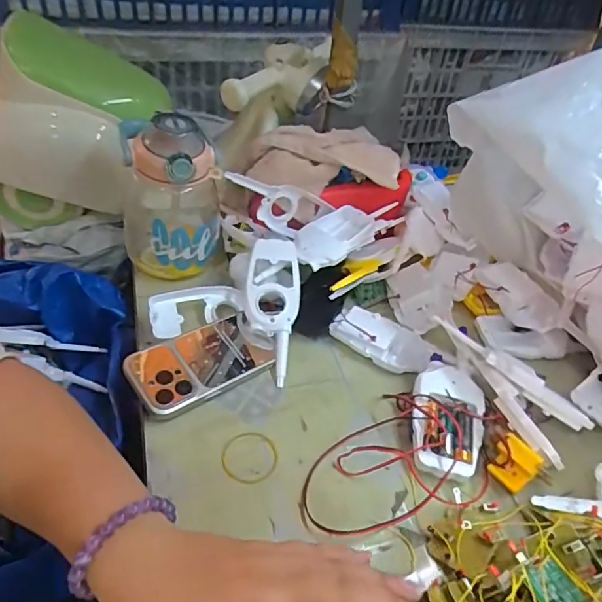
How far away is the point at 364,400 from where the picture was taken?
1.569 feet

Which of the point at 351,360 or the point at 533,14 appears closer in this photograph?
the point at 351,360

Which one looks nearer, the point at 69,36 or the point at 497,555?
the point at 497,555

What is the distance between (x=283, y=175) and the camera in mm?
598

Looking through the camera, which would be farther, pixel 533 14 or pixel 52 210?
pixel 533 14

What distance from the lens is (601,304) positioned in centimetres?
47.3

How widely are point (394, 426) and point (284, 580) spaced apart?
9.74 inches

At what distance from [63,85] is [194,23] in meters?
0.353

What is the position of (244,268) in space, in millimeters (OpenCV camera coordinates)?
(-63, -36, 542)

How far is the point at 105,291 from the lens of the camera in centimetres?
58.3

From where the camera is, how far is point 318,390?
1.599ft

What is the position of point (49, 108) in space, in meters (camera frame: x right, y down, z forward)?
(-0.319, -0.244, 0.621)

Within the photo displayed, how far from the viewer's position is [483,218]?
0.593 m

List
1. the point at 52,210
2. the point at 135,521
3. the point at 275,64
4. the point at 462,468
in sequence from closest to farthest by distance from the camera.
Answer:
the point at 135,521 → the point at 462,468 → the point at 275,64 → the point at 52,210

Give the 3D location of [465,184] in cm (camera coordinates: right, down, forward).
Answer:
(19.1, -13.5, 56.7)

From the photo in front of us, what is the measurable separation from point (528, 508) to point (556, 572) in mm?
55

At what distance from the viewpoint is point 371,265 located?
583 mm

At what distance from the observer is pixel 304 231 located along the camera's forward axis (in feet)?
1.906

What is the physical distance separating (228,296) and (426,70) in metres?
0.944

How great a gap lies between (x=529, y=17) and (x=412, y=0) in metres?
0.376

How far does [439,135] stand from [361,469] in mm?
1134

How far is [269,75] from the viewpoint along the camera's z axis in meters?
0.635

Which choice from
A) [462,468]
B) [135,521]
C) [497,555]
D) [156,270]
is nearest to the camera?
[135,521]
